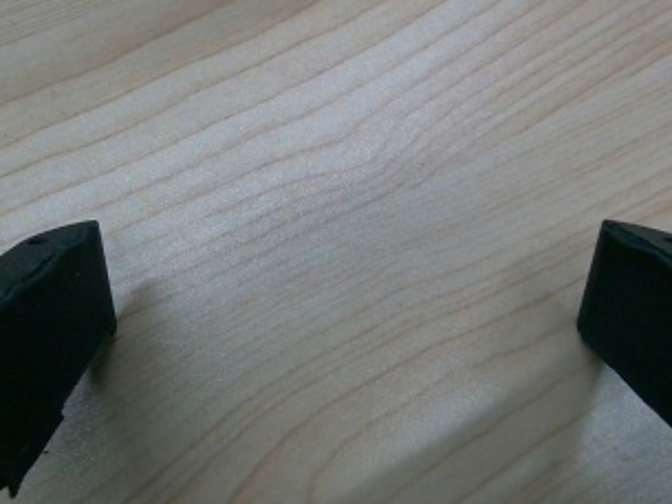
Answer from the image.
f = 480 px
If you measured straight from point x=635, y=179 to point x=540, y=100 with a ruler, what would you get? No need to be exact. approx. 3 centimeters
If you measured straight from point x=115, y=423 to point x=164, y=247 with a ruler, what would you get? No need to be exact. approx. 4 centimeters
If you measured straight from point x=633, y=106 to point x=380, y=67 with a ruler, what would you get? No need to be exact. approx. 6 centimeters
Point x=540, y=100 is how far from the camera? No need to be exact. approx. 12 centimeters
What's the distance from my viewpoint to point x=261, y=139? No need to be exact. approx. 11 centimeters
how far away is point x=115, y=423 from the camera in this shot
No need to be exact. approx. 9 centimeters
